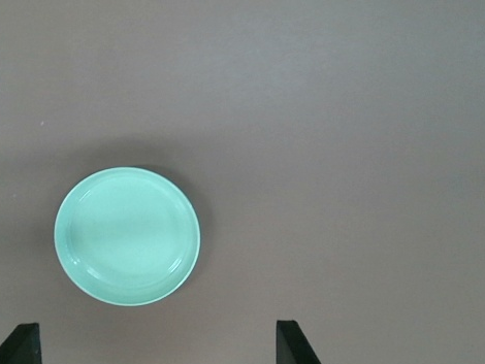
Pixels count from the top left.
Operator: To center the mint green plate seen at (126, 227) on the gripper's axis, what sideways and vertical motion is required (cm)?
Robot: 6.8cm left / 4.9cm down
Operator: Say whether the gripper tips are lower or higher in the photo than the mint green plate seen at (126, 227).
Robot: lower
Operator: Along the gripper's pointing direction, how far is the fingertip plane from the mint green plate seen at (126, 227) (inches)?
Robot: 15.6in
